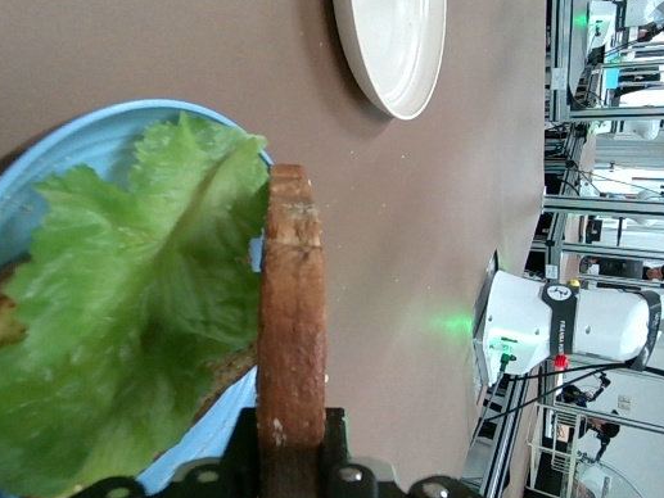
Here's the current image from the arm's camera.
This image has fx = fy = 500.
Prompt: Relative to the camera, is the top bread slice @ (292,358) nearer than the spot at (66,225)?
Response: Yes

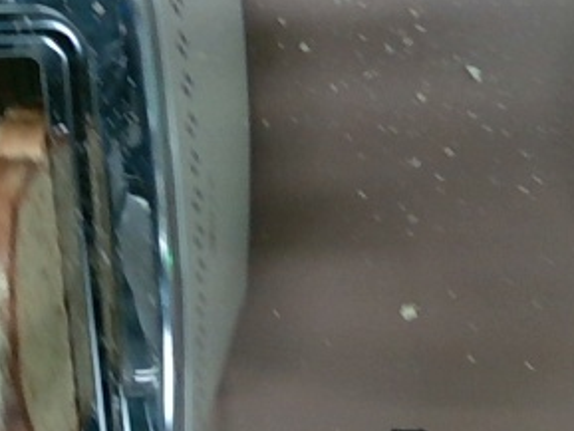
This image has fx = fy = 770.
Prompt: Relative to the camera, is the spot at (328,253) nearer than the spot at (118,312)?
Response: No

